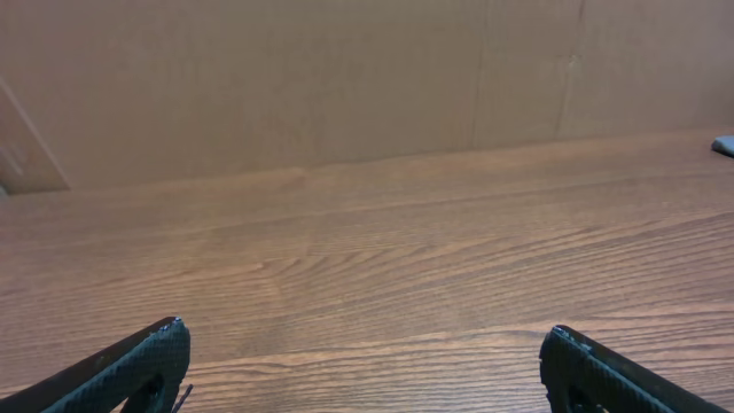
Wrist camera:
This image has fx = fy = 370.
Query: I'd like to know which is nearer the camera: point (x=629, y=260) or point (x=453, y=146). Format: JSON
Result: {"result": "point (x=629, y=260)"}
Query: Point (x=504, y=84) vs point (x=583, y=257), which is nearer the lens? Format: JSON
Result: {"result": "point (x=583, y=257)"}
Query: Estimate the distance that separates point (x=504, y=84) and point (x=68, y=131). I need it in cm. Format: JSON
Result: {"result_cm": 66.8}
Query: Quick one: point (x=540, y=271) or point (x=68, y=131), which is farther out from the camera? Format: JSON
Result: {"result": "point (x=68, y=131)"}
